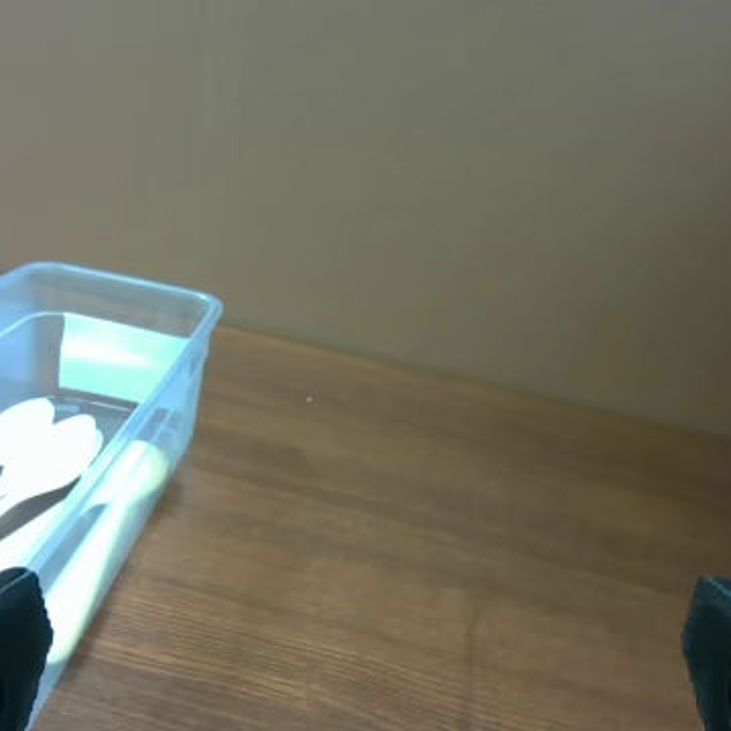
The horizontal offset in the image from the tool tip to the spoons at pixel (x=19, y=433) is 210 mm left.
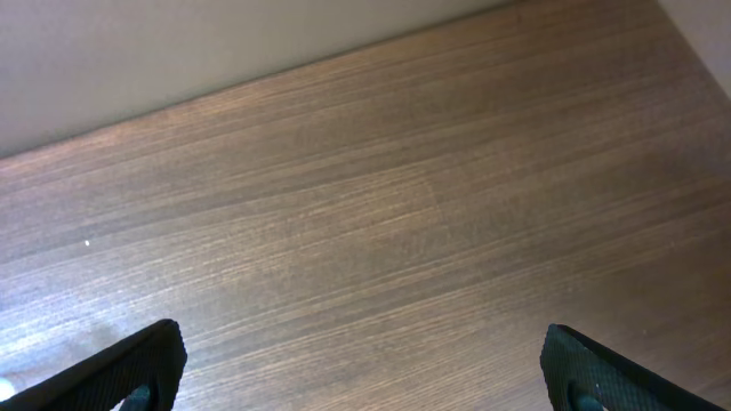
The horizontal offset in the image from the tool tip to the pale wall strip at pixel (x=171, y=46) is 159 mm left.
